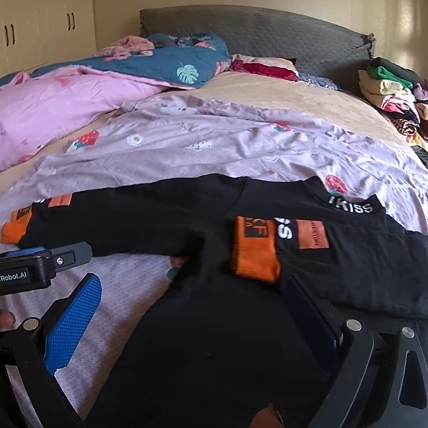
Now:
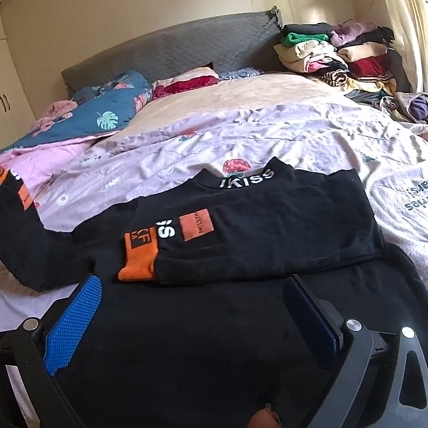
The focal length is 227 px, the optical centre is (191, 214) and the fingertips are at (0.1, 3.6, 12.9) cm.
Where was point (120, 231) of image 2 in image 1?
[225, 210]
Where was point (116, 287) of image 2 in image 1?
[224, 279]
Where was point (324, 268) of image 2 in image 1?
[399, 315]
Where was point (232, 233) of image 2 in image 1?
[343, 258]
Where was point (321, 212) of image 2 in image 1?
[402, 264]
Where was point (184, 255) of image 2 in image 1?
[301, 264]
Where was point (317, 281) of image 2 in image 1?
[393, 323]
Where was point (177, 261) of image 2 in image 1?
[298, 269]
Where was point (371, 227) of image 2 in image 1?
out of view
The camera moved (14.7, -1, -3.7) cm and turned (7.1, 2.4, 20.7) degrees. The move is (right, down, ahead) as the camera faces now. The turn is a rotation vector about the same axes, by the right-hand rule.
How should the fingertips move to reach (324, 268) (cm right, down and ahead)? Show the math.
In image 1: (399, 315)
Lens distortion: too large to triangulate
Estimated depth ≈ 20.7 cm
Right of the camera ≈ 14.2 cm
Down from the camera ≈ 5.9 cm
From the fingertips = (right, down, depth) - fingertips = (14.2, 5.9, 20.7) - (0.1, 3.6, 12.9) = (14.1, 2.3, 7.8) cm
Between the fingers? no
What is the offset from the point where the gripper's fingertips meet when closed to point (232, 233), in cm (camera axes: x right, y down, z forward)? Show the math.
In image 1: (343, 258)
Lens distortion: too large to triangulate
Estimated depth ≈ 27.7 cm
Right of the camera ≈ 5.0 cm
Down from the camera ≈ 2.5 cm
From the fingertips = (right, down, depth) - fingertips = (5.0, 2.5, 27.7) - (0.1, 3.6, 12.9) = (4.9, -1.1, 14.8) cm
Between the fingers? no
